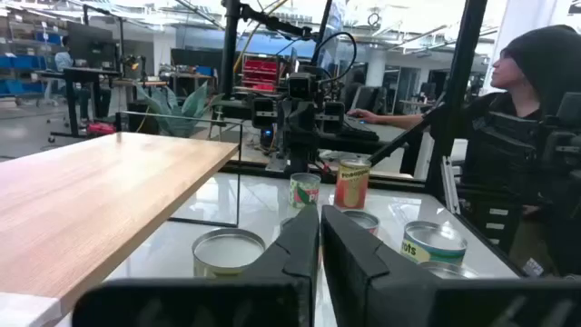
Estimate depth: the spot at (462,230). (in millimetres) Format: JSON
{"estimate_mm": 589}
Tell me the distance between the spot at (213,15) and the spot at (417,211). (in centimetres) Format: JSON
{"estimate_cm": 414.3}
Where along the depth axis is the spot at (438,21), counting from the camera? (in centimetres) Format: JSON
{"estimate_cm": 378.8}
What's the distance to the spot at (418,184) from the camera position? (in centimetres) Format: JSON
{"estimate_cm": 79.9}
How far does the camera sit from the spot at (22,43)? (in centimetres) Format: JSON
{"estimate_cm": 387.2}
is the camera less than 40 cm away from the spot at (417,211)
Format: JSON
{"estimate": false}
